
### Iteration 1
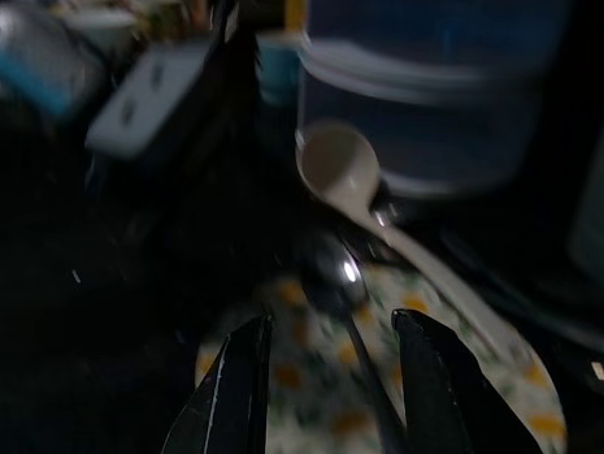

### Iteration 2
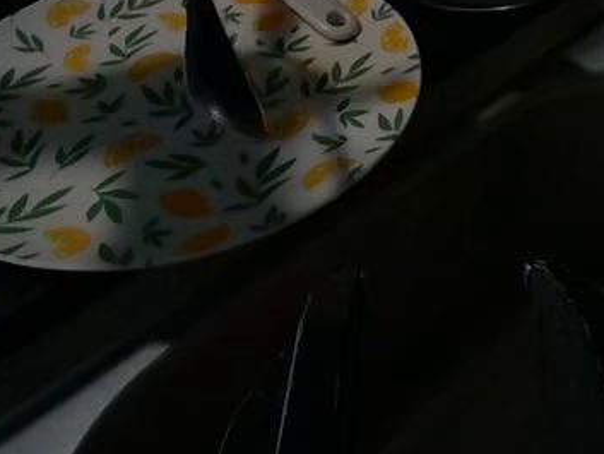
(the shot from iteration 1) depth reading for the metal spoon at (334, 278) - 377 millimeters
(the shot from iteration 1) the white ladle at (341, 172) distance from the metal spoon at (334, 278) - 126 millimeters
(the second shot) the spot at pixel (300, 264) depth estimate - 269 millimeters
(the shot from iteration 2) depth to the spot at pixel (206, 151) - 256 millimeters
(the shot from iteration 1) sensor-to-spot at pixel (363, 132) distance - 469 millimeters
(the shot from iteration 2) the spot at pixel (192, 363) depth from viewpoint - 247 millimeters
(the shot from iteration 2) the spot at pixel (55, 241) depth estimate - 230 millimeters
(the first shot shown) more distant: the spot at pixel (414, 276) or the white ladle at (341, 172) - The white ladle at (341, 172)
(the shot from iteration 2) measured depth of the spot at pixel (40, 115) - 283 millimeters
